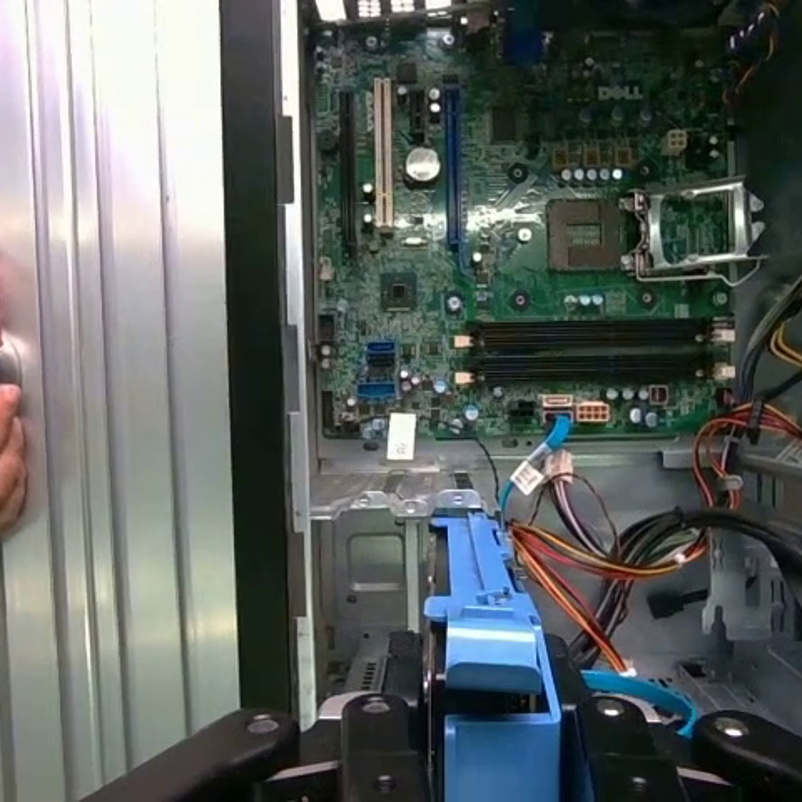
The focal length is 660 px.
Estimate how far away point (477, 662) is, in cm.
11.6
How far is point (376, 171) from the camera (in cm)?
37.7
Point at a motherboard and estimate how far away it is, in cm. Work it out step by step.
Pixel: (485, 308)
Opposite edges: (522, 45), (524, 434)
Span in the image = √((524 − 522)² + (434 − 45)²) = 389 px
Real span ≈ 22.5 cm
Depth = focal length × real span / span in the image = 660 × 22.5 / 389 = 38.2 cm
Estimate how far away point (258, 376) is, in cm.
23.5
